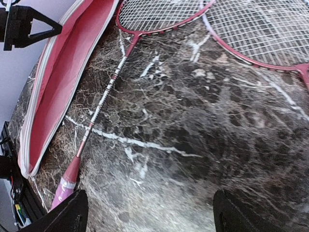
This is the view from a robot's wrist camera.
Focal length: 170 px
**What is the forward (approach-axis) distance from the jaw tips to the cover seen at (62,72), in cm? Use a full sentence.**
Along where the gripper points, the separation between its tips and the cover seen at (62,72) is 23.2 centimetres.

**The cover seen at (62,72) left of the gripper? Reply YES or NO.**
YES

